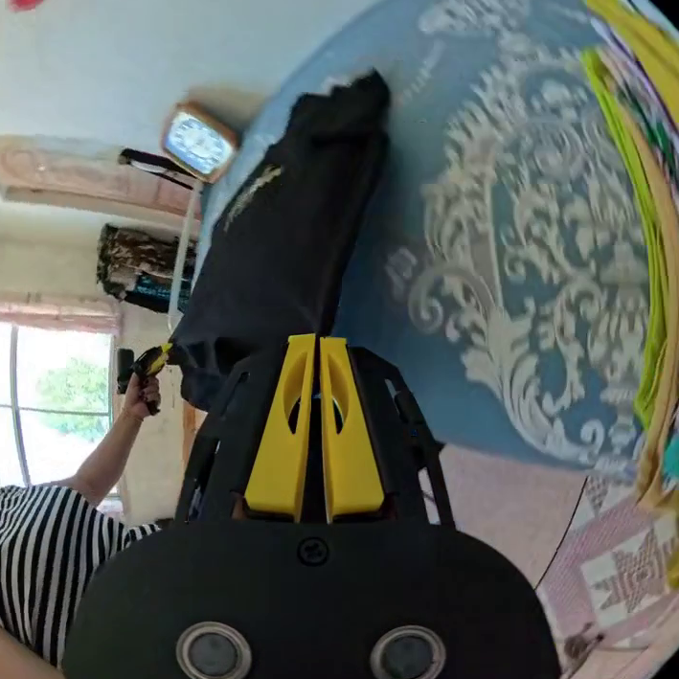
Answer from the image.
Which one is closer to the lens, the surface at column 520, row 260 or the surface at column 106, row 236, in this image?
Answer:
surface at column 520, row 260
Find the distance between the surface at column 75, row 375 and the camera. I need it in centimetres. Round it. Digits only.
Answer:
239
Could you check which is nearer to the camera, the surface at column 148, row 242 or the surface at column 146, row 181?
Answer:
surface at column 146, row 181
